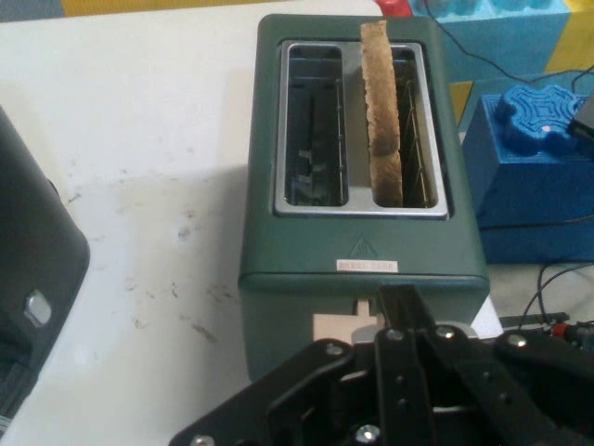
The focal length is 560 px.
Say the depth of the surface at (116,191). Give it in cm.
Depth: 50.1 centimetres.
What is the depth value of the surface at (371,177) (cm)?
It's 30.3 centimetres away.
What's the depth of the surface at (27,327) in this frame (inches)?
Estimated at 14.9 inches.
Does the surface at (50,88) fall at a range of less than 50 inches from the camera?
Yep
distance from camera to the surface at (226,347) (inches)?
Roughly 16.6 inches.
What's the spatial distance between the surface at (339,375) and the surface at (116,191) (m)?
It comes to 0.412 metres.
